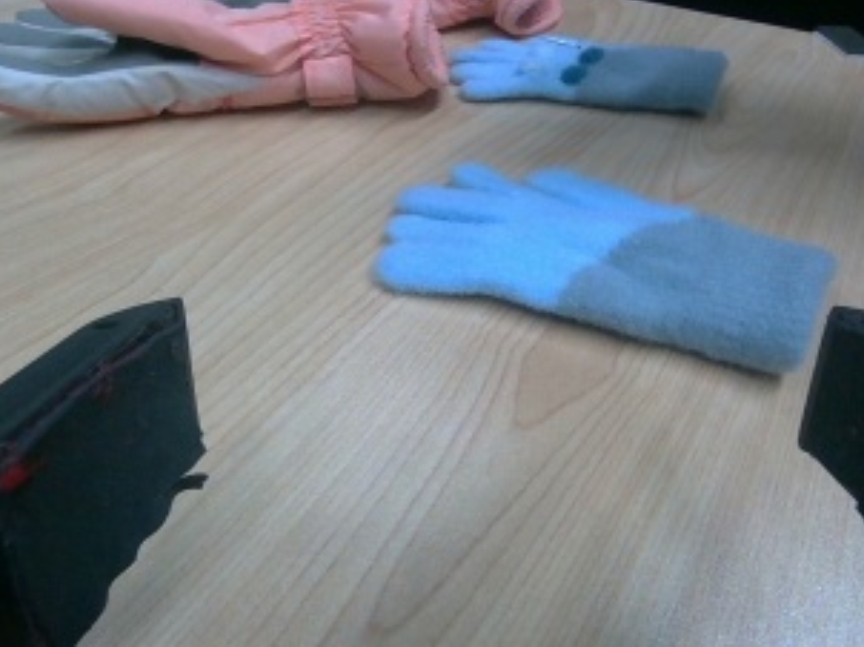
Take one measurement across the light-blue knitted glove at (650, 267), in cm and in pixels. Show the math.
Actual size ≈ 13.0 cm
Opposite edges: (399, 213), (819, 304)
Size in pixels = sqrt((819 - 399)^2 + (304 - 213)^2) = 430 px
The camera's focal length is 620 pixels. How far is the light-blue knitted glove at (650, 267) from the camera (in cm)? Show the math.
Distance = focal length * actual size / size in pixels = 620 * 13.0 / 430 = 18.7 cm
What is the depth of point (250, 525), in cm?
13.4
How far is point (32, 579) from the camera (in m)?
0.06
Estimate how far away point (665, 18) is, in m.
0.40
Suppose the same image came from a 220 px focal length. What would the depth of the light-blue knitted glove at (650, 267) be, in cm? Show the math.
Distance = focal length * actual size / size in pixels = 220 * 13.0 / 430 = 6.7 cm
